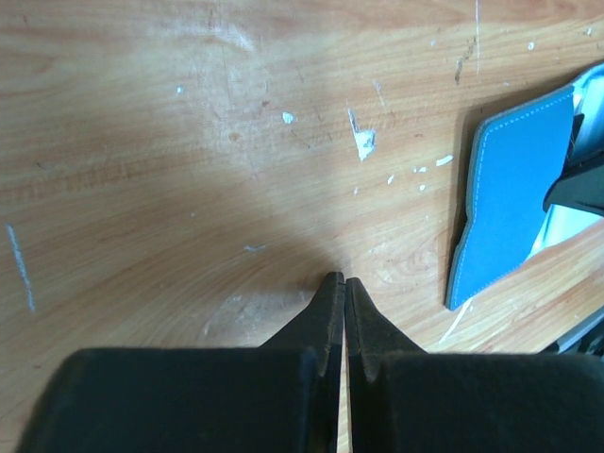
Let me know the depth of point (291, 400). It's 1.3 in away.
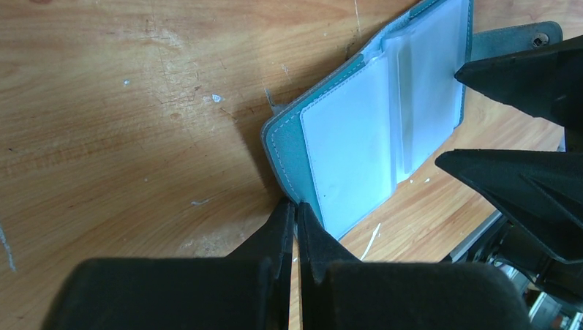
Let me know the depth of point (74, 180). It's 3.6 in away.
